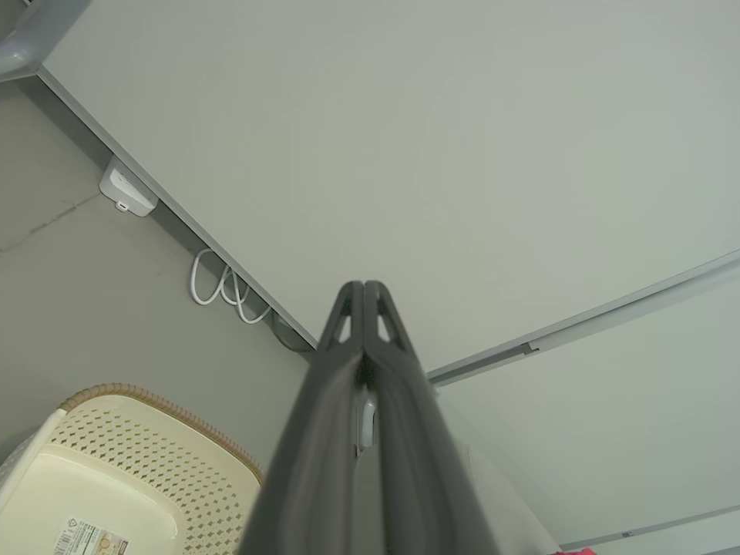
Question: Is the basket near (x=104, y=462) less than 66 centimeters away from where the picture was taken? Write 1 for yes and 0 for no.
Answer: 1

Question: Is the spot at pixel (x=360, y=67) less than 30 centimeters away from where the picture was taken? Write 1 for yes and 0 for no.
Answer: 0

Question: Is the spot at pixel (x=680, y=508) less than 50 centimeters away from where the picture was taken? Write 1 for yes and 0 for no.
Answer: 0

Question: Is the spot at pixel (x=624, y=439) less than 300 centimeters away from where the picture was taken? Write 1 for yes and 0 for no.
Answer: 1

